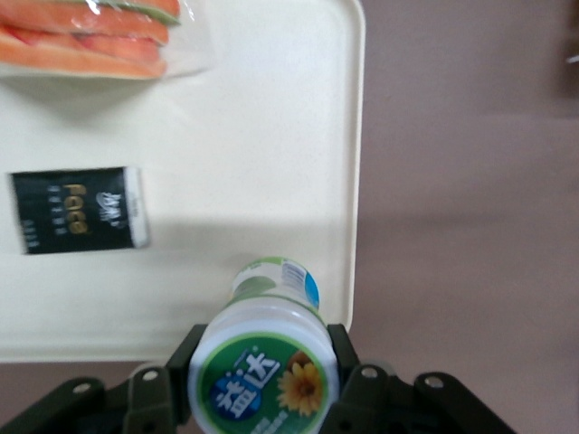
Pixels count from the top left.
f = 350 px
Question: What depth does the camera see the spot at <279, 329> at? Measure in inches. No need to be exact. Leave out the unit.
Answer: 5

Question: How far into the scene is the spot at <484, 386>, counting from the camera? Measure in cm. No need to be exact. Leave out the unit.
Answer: 29

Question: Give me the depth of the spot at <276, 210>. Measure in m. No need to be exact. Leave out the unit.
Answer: 0.25

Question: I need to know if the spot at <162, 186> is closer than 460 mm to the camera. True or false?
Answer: true

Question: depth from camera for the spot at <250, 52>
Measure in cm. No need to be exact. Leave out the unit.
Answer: 23

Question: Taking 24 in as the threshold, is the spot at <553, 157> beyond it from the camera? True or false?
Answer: false

